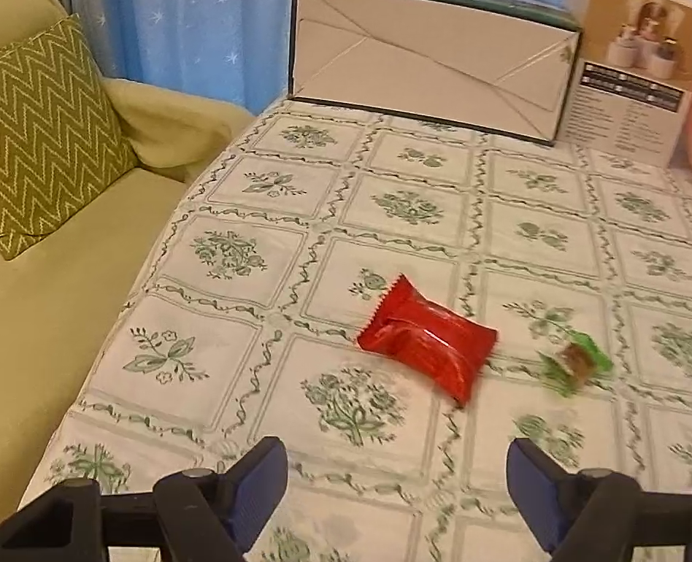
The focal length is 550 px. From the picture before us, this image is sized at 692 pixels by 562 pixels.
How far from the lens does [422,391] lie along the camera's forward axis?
277 mm

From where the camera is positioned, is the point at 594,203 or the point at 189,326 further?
the point at 594,203

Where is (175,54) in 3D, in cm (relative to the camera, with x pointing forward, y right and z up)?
(110.1, -38.5, 50.3)

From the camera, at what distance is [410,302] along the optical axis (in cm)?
29.0

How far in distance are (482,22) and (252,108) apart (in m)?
0.737

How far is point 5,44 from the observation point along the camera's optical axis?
86.1cm

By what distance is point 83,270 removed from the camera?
2.789ft

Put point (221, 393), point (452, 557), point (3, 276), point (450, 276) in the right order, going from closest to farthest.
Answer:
1. point (452, 557)
2. point (221, 393)
3. point (450, 276)
4. point (3, 276)

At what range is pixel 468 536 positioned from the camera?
216 mm

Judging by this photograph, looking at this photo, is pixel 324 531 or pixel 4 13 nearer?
pixel 324 531

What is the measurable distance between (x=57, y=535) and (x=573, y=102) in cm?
55.0

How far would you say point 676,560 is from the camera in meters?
0.199

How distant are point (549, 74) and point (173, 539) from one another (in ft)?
1.656

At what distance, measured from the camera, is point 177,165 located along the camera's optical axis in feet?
3.534

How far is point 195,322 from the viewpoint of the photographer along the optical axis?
0.305 metres

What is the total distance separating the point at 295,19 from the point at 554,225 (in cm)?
31.3

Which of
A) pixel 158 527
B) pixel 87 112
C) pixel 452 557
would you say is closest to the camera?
pixel 158 527

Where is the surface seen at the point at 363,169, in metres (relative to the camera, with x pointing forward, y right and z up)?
(0.440, 0.014, 0.091)

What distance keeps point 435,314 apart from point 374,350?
0.037 metres

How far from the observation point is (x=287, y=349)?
294 millimetres

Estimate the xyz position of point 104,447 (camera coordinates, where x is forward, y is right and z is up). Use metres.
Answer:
(0.238, -0.118, -0.078)

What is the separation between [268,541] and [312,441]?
0.181 ft

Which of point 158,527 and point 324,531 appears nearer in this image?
point 158,527
